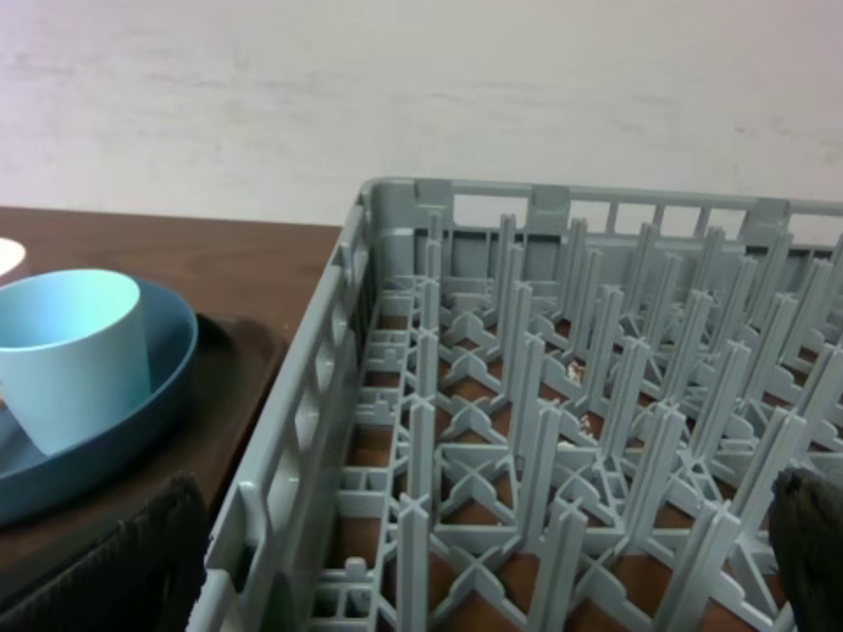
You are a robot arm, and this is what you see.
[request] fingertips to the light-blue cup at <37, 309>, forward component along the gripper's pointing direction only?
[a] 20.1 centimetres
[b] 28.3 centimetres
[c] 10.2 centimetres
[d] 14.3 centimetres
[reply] [a] 20.1 centimetres
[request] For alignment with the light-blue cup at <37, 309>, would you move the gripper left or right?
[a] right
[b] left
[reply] [b] left
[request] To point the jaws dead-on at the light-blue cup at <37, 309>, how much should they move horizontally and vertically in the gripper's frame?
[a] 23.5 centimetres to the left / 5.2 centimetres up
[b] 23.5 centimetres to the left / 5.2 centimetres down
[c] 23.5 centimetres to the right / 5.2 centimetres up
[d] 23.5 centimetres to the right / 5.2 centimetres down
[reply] [b] 23.5 centimetres to the left / 5.2 centimetres down
